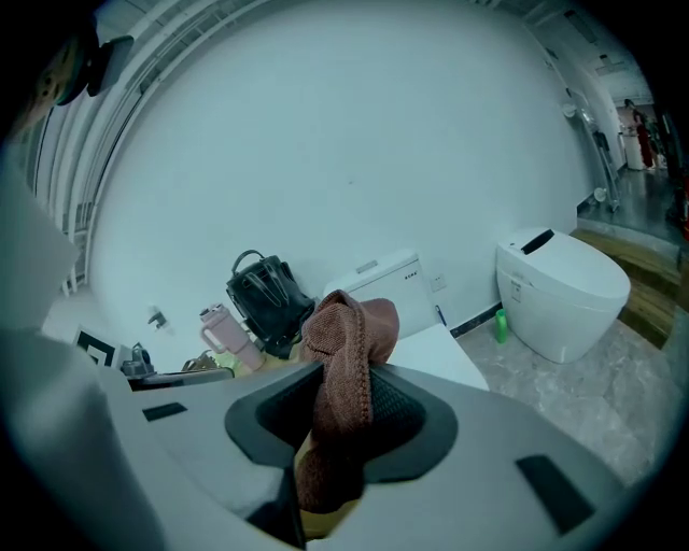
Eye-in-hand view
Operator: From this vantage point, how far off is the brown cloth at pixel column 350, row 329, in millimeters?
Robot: I'd estimate 97 mm.
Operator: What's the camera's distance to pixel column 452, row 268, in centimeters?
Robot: Close to 73.9 cm.
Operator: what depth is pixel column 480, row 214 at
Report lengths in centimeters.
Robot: It's 64.6 cm away.
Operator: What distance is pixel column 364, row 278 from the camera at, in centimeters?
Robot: I'd estimate 53.6 cm.
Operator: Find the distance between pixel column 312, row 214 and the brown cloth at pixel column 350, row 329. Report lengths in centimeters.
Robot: Somewhere around 66.1 cm.
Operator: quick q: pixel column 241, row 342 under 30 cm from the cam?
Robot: no
